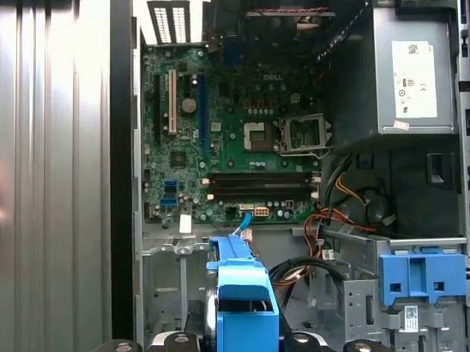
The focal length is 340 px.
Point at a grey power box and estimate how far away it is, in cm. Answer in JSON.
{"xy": [390, 92], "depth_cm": 33.4}
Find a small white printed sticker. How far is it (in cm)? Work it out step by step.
Position in the image: (412, 310)
Edges: (410, 306), (410, 331)
Size in the image = 331 − 306 = 25 px
Actual size ≈ 2.5 cm
Depth = focal length × actual size / size in the image = 340 × 2.5 / 25 = 34.0 cm
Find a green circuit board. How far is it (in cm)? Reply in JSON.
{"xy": [211, 113], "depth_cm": 46.7}
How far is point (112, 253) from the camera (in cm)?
30.1
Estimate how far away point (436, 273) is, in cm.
31.6
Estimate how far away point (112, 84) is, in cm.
30.7
